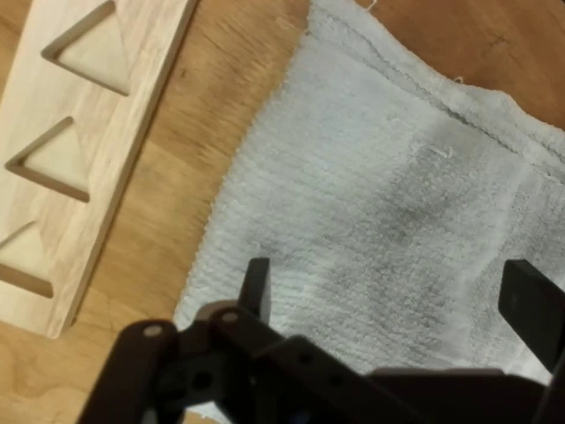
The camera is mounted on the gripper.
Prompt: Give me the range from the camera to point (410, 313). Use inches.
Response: Approximately 8.4 inches

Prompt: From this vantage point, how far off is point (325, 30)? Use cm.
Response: Approximately 17.3 centimeters

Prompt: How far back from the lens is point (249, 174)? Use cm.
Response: Approximately 18.5 centimeters

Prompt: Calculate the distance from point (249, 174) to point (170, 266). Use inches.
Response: Approximately 2.5 inches

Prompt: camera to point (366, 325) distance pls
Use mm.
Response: Approximately 220 millimeters

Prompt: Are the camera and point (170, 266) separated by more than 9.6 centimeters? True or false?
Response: True

